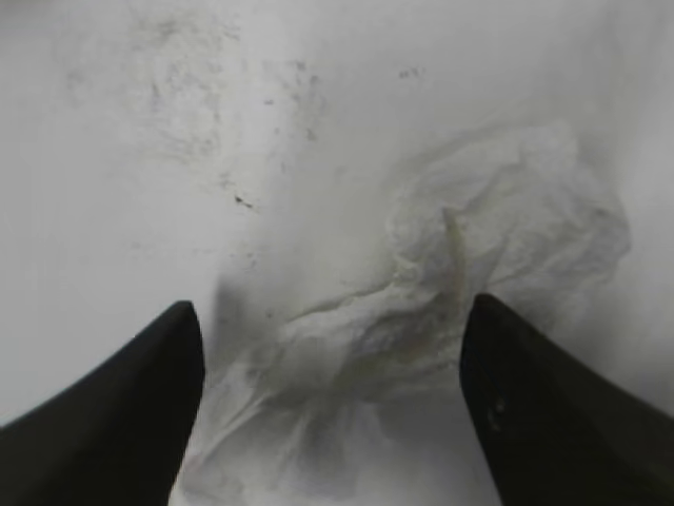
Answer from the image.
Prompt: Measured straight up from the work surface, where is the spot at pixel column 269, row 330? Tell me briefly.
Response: It's 0.0 centimeters up.

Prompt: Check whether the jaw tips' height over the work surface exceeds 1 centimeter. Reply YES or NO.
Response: YES

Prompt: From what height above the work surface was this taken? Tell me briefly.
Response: It's 13.3 centimeters up.

